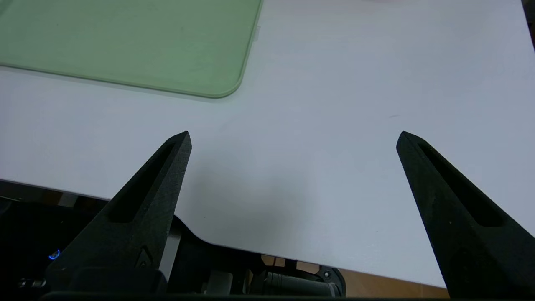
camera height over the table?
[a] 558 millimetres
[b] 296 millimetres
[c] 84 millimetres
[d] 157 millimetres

b

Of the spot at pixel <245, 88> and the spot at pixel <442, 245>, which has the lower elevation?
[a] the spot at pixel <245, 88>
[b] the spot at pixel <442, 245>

a

